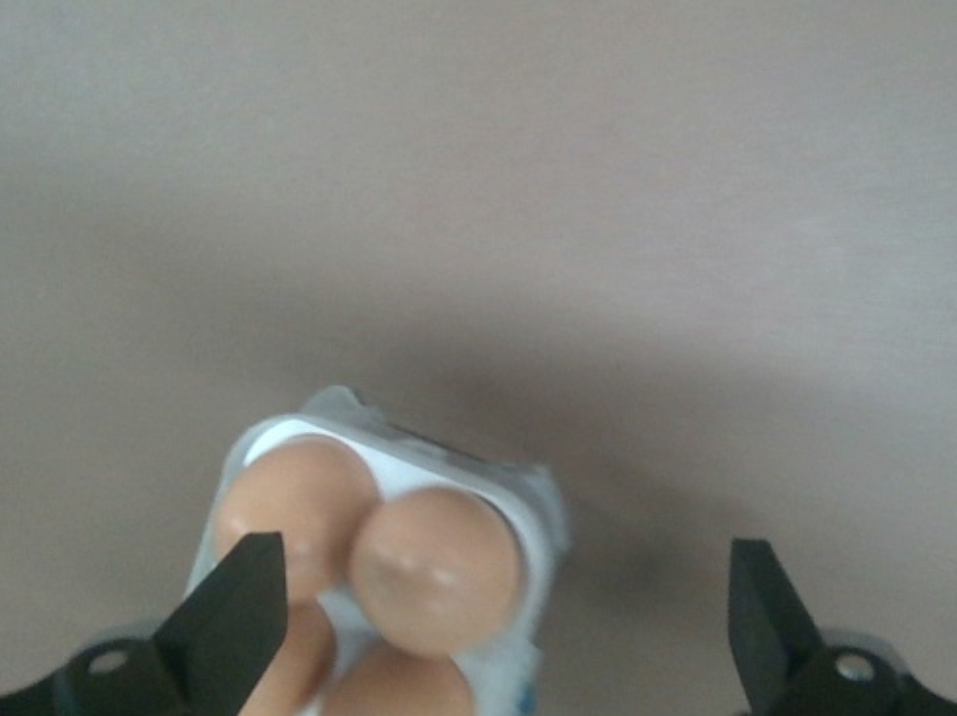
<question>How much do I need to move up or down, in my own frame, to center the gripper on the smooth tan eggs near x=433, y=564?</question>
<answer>I'd say 0.013 meters down.</answer>
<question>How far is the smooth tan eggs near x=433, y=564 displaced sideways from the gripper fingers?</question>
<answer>Should be 0.022 meters left.</answer>
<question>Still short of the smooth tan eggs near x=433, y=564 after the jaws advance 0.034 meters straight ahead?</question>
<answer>No.</answer>
